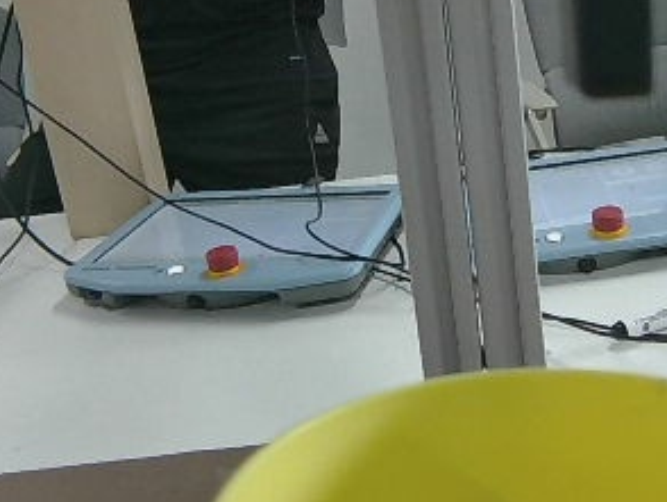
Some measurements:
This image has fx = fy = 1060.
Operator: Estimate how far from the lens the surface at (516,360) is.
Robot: 52.6 centimeters
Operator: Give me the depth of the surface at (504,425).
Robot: 14.6 centimeters
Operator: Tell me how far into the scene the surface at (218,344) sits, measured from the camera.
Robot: 93.2 centimeters
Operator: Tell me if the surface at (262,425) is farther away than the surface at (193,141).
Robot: no
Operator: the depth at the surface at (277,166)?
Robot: 148.7 centimeters
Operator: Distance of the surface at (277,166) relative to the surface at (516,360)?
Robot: 99.1 centimeters
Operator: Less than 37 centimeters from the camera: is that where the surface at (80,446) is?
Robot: no
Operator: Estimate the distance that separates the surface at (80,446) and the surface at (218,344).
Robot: 15.6 centimeters
